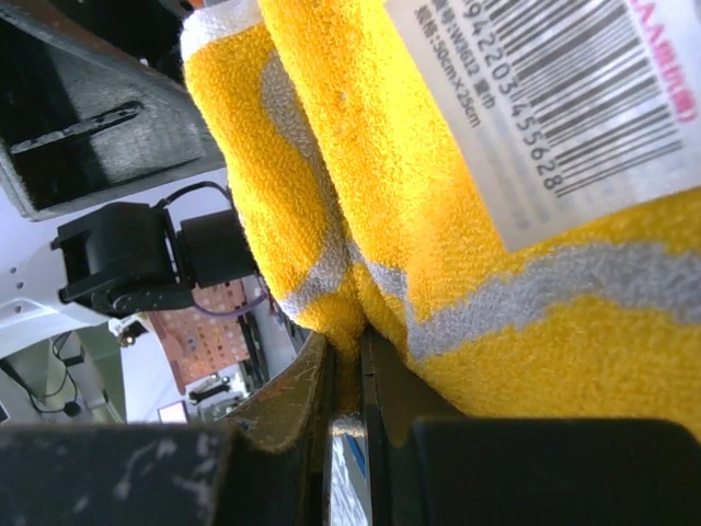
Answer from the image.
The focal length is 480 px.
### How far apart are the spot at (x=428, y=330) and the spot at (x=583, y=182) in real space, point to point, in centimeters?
4.7 centimeters

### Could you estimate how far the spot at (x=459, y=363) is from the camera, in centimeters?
9.6 centimeters

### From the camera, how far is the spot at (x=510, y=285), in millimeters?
81 millimeters

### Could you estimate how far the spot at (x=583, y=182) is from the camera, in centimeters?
6.6 centimeters

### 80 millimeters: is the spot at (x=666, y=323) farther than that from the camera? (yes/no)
no

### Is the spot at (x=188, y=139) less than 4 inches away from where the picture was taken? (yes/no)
no

